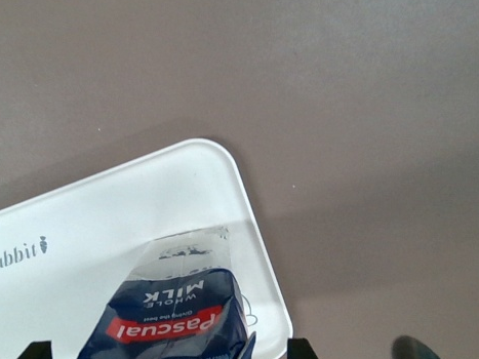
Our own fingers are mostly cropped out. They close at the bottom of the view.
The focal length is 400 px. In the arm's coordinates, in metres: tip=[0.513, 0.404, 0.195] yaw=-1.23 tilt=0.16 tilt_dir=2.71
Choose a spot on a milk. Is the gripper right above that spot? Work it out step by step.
Milk: at (174, 348)
Going straight down, the gripper lands at: (170, 346)
Gap right in the image ~ 0.002 m
Gap up in the image ~ -0.002 m
Image right, in the arm's axes = (cos(yaw), sin(yaw)) = (cos(-1.23), sin(-1.23)) = (0.334, -0.942)
Image up, in the arm's axes = (-sin(yaw), cos(yaw)) = (0.942, 0.334)
Move = gap right * image right + gap up * image up = 0.002 * (0.334, -0.942) + (-0.002) * (0.942, 0.334) = (-0.001, -0.003) m
New position = tip + move = (0.513, 0.404) + (-0.001, -0.003) = (0.512, 0.401) m
Length of the move = sqrt((-0.001)**2 + (-0.003)**2) = 0.003 m
Lined up (within 0.02 m)? 0.003 < 0.02, so yes
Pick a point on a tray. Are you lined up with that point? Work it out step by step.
Tray: at (71, 251)
Going straight down, the gripper lands at: (170, 346)
Gap right in the image ~ -0.122 m
Gap up in the image ~ -0.029 m (measured parallel to the ground, though from here the point appears above the landing spot)
Image right, in the arm's axes = (cos(yaw), sin(yaw)) = (cos(-1.23), sin(-1.23)) = (0.334, -0.942)
Image up, in the arm's axes = (-sin(yaw), cos(yaw)) = (0.942, 0.334)
Move = gap right * image right + gap up * image up = -0.122 * (0.334, -0.942) + (-0.029) * (0.942, 0.334) = (-0.068, 0.105) m
New position = tip + move = (0.513, 0.404) + (-0.068, 0.105) = (0.445, 0.509) m
Length of the move = sqrt((-0.068)**2 + 0.105**2) = 0.125 m
Lined up (within 0.02 m)? 0.125 >= 0.02, so no
